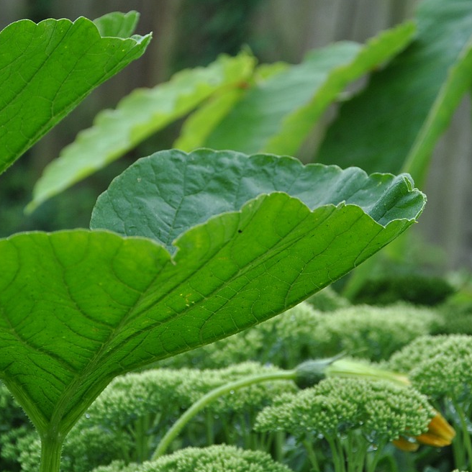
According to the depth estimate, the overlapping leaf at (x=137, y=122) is 95.5 centimetres from the camera.
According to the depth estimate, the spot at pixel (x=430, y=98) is 88.0 centimetres from the camera.
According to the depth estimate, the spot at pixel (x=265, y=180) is 52.4 centimetres from the camera.
